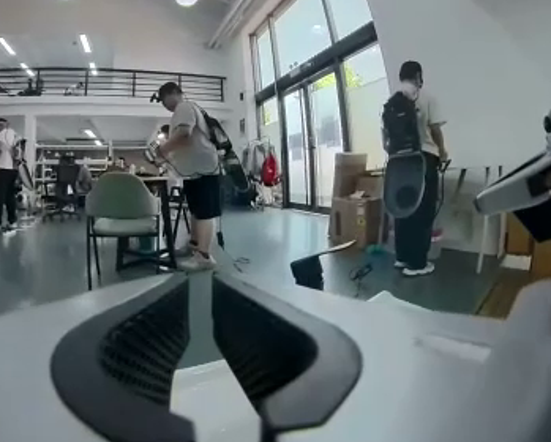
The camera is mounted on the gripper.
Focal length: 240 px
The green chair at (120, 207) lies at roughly 115 centimeters from the camera.
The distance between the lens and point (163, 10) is 452 centimeters.
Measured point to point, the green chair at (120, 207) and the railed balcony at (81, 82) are 573 centimeters apart.
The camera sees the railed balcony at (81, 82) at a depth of 387 centimeters.
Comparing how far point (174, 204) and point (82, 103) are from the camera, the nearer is point (174, 204).
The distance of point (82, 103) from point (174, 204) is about 436 centimeters.
